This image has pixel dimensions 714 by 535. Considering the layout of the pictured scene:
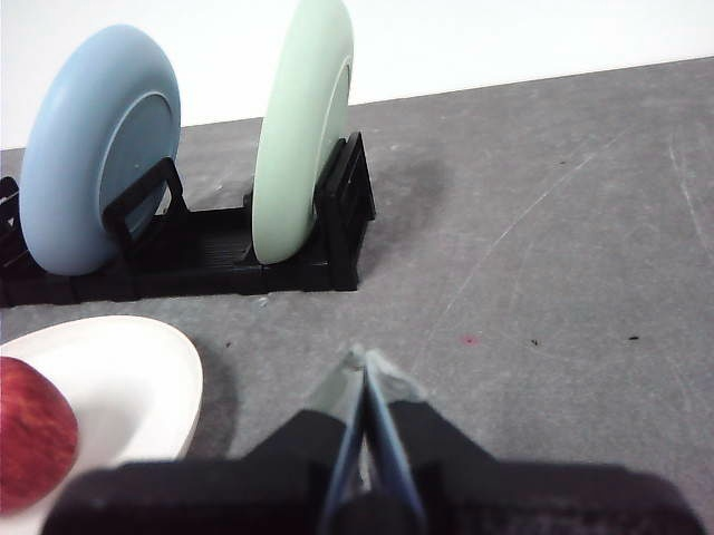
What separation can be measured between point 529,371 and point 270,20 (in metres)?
0.632

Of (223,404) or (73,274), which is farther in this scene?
(73,274)

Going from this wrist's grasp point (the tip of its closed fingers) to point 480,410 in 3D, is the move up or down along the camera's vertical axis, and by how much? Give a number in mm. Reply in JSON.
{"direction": "down", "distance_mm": 49}

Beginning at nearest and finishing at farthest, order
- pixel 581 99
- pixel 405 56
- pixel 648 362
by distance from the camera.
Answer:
1. pixel 648 362
2. pixel 581 99
3. pixel 405 56

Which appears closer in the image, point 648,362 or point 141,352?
point 648,362

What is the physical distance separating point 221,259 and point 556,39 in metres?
0.533

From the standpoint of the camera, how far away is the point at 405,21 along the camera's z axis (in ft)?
2.251

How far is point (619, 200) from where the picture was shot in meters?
0.401

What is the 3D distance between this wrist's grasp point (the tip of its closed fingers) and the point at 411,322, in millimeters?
194

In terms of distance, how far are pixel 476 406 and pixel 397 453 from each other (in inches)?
7.56

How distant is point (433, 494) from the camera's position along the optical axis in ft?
0.208

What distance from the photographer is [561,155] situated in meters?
0.485

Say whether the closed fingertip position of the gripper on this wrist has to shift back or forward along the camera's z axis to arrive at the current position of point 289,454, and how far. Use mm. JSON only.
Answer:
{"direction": "back", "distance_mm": 54}

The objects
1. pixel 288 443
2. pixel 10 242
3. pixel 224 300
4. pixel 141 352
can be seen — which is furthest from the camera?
pixel 10 242

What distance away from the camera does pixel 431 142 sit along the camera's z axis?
0.575m

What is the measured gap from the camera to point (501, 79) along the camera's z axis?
70.9 centimetres

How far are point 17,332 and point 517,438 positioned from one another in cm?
37.5

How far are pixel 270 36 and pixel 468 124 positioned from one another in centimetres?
32.5

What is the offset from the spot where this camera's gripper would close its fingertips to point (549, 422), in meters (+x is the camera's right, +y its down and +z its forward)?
(0.090, 0.051, 0.113)

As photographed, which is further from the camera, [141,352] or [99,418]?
[141,352]

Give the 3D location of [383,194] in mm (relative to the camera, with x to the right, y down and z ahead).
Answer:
(17, -70, 487)

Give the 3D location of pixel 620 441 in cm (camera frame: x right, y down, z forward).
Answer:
(11.7, 8.1, 23.2)

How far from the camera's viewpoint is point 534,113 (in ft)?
1.939

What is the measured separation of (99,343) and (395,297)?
0.652ft

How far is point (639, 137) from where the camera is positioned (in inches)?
19.16

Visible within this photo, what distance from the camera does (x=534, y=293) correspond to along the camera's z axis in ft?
1.071

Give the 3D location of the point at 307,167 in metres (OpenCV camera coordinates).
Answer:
(-0.035, -0.059, 0.301)
